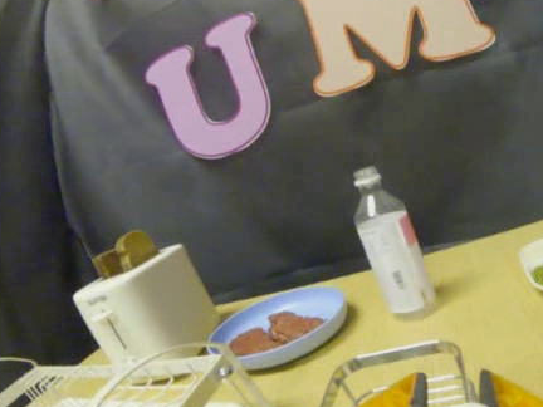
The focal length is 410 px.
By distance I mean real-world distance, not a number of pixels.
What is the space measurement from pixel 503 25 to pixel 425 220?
0.451 m

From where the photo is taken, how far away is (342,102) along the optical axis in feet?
2.444

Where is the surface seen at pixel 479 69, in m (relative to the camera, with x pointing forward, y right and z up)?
(0.628, 0.346, 0.282)

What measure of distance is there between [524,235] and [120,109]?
91.9 centimetres

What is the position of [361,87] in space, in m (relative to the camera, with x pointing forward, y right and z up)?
(0.725, 0.152, 0.246)

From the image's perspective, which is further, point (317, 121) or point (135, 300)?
point (317, 121)

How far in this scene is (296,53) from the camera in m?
0.758

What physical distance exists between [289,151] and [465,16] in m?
0.441

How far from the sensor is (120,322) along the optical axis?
0.490 m

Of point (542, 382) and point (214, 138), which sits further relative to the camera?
point (214, 138)

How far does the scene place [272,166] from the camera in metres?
0.829

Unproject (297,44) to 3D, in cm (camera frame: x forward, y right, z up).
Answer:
(75.4, 2.4, 34.8)

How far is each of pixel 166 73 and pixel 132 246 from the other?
0.475m

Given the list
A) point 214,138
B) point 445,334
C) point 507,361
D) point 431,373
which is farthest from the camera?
point 214,138

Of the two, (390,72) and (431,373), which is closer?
(431,373)

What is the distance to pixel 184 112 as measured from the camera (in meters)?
0.880

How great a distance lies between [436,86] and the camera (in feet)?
2.188

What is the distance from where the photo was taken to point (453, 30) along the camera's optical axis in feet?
2.069

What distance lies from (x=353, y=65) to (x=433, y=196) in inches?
12.61

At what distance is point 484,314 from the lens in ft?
1.184

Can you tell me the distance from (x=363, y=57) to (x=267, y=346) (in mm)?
579

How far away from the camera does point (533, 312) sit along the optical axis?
0.321 m

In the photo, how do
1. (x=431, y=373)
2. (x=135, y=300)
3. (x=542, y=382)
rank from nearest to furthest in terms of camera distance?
(x=542, y=382), (x=431, y=373), (x=135, y=300)
